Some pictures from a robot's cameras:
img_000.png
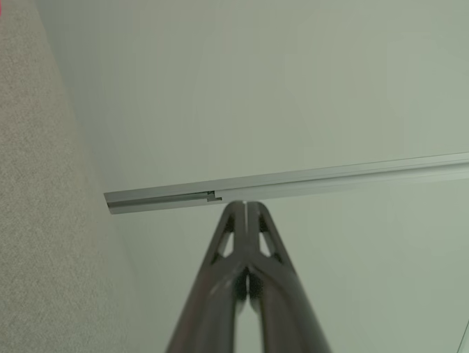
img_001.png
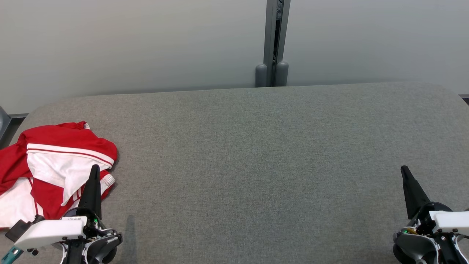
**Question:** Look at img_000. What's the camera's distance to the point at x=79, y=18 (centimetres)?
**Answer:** 58.5 cm

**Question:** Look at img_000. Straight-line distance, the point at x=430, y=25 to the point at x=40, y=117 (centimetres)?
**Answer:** 66.1 cm

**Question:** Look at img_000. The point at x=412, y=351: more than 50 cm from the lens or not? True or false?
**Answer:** True

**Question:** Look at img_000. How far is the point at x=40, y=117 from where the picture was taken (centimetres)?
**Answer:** 30.8 cm

